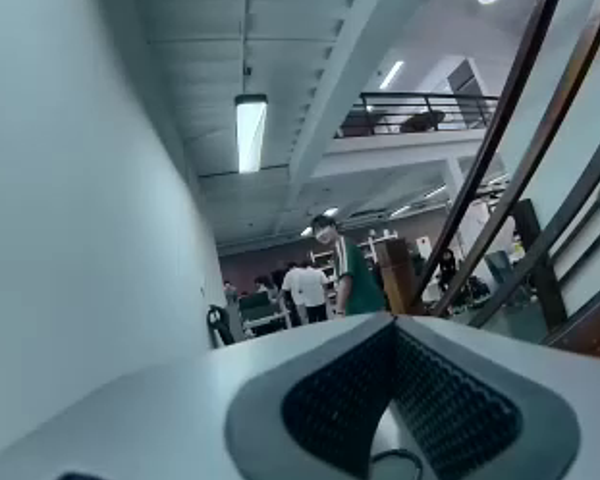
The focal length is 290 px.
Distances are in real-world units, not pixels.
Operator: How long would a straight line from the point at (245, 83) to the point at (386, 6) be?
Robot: 3.8 feet
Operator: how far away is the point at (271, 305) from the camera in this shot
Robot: 21.2 feet
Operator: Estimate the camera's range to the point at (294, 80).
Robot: 6.5 feet
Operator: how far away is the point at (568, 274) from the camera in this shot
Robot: 5.9 feet
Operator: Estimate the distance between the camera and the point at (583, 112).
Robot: 4.3 feet
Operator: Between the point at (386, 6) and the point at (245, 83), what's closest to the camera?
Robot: The point at (386, 6)
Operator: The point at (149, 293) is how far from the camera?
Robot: 4.1 feet
